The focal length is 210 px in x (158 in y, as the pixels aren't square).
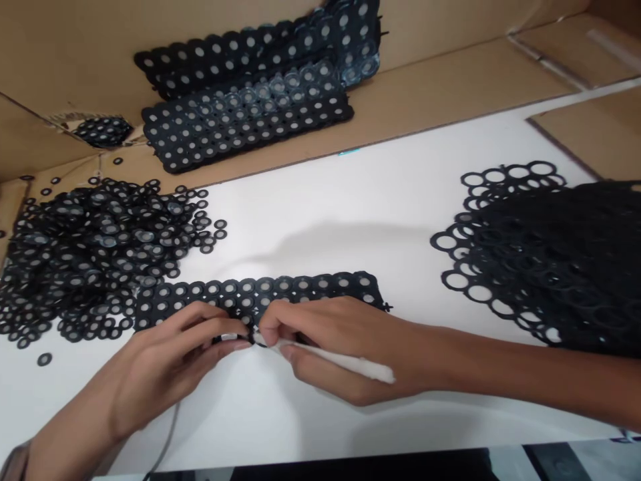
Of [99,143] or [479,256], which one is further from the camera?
[99,143]

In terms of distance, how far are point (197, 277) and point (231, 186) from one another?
18.0 centimetres

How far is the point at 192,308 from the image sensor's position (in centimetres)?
18.8

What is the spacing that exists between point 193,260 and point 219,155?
0.209 metres

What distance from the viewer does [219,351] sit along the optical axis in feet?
0.636

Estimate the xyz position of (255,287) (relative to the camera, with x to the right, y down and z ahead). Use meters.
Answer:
(-0.079, 0.074, 0.245)

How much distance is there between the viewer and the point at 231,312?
233 millimetres

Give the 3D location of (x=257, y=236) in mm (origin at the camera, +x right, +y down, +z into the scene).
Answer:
(-85, -7, 271)

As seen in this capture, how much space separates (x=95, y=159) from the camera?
0.331m

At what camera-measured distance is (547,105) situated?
0.316m

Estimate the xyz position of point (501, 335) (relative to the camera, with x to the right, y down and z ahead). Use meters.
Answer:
(0.164, 0.117, 0.227)

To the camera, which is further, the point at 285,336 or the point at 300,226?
the point at 300,226

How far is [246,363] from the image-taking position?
215 mm

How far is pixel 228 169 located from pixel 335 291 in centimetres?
28.1

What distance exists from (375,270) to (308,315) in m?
0.115

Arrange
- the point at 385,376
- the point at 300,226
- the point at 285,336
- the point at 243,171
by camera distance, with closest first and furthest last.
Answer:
1. the point at 385,376
2. the point at 285,336
3. the point at 300,226
4. the point at 243,171

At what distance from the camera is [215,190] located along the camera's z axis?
0.300 m

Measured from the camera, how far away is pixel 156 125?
0.919 ft

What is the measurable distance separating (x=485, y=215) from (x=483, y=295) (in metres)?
0.113

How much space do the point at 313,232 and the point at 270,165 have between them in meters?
0.156

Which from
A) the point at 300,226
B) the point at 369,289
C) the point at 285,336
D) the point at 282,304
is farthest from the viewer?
the point at 300,226

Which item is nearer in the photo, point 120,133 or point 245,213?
point 245,213

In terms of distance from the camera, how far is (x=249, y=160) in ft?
1.027
